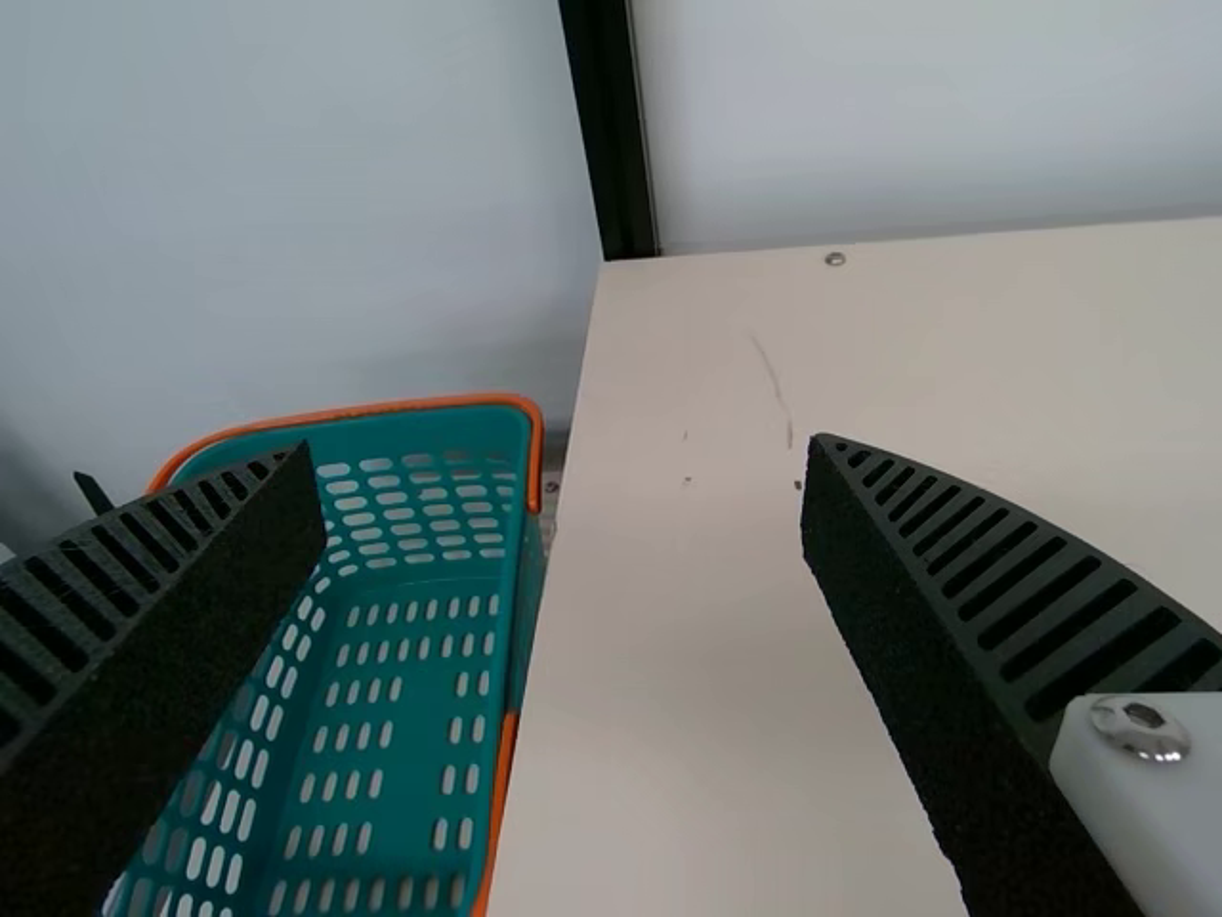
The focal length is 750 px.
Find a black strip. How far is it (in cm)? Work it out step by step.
Position in the image: (600, 62)
Endpoints: (583, 131), (642, 123)
Apparent size = sqrt((642 - 583)^2 + (131 - 123)^2) = 60 px
Physical size ≈ 4.0 cm
Depth = focal length * physical size / apparent size = 750 * 4.0 / 60 = 50.0 cm
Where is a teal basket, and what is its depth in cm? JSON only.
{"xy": [337, 793], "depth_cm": 54.7}
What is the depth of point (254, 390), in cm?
75.8
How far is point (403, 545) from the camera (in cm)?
64.0
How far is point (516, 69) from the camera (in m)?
0.512
